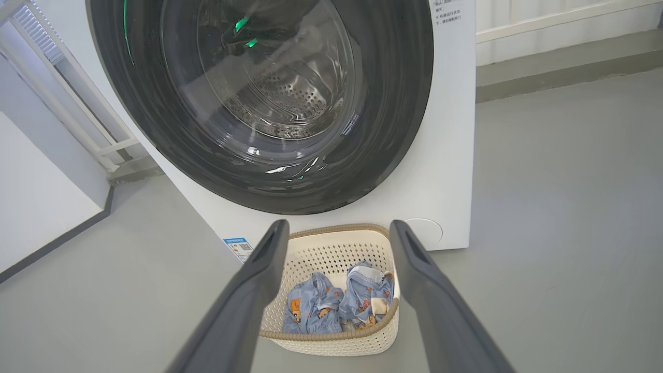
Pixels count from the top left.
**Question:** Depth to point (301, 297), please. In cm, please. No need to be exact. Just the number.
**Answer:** 49

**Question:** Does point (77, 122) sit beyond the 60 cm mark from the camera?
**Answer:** Yes.

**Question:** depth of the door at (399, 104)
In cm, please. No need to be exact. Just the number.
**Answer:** 31

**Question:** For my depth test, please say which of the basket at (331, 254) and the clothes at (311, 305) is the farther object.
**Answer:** basket

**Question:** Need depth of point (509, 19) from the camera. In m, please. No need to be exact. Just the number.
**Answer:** 0.95

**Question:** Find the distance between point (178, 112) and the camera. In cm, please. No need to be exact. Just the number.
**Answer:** 41

